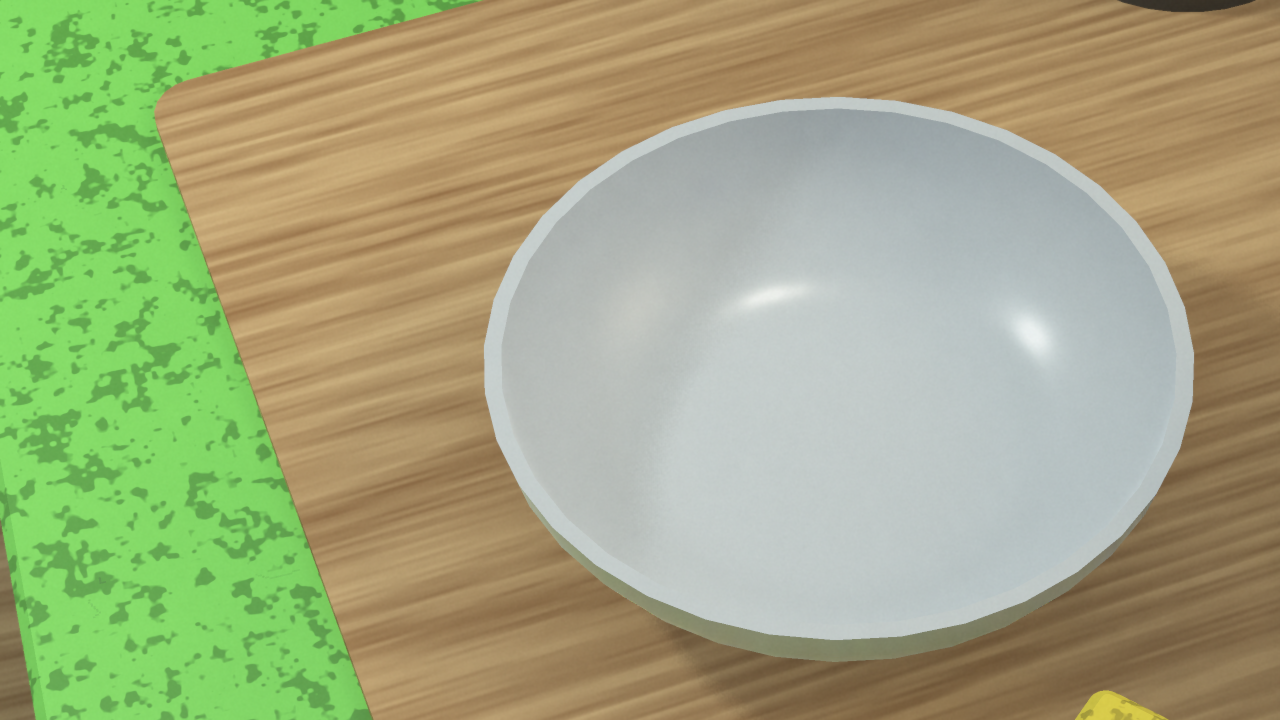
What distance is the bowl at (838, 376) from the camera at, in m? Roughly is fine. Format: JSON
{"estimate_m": 0.60}
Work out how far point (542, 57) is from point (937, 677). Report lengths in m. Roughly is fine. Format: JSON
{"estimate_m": 0.17}
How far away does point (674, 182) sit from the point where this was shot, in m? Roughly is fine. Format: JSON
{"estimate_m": 0.60}
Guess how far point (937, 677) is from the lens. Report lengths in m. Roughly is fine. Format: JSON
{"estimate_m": 0.56}
